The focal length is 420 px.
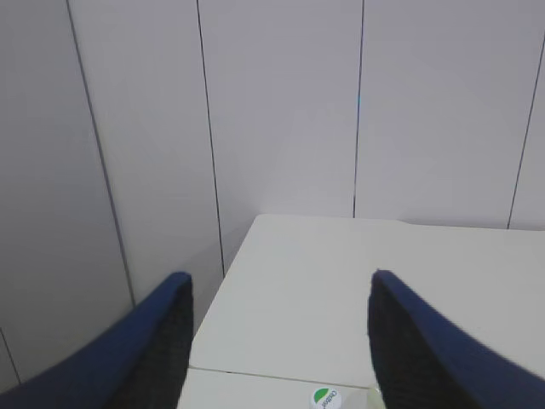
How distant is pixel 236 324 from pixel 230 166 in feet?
1.652

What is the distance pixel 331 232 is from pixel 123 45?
0.727m

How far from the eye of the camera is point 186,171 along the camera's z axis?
120.3cm

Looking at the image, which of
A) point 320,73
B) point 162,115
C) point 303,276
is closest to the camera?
point 303,276

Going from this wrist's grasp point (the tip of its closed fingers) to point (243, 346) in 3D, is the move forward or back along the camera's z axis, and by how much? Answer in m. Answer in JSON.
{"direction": "forward", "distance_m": 0.615}

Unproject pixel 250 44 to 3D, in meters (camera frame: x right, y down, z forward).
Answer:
(-0.054, -0.358, 1.031)

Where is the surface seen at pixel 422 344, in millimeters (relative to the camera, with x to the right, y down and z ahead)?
(29, 30, 82)

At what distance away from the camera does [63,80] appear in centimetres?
105.9

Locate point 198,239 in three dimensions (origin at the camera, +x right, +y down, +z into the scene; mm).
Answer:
(-228, 149, 1289)

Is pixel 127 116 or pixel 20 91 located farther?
pixel 127 116

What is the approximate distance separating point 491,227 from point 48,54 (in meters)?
1.201

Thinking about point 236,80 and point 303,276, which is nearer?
point 303,276

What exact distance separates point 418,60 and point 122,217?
3.106 ft

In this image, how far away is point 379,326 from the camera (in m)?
0.108

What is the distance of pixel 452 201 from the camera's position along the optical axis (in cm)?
111.7

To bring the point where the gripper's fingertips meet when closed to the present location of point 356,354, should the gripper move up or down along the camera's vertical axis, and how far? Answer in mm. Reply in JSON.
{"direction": "down", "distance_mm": 242}

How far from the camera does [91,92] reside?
1.148 m

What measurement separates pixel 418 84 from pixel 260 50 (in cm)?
39.1

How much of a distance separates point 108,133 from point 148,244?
368 mm

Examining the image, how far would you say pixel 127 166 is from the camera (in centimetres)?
122.4

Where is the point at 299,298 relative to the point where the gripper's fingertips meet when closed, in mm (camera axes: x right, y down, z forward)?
(52, 187, 730)

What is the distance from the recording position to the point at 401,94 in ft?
3.353

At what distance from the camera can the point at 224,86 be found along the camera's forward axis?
108.5cm

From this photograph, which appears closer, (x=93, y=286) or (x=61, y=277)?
(x=61, y=277)

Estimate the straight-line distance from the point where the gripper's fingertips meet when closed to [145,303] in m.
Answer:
0.039

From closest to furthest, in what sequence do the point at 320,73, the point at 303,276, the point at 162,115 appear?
the point at 303,276
the point at 320,73
the point at 162,115

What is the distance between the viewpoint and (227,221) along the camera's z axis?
1.249 m
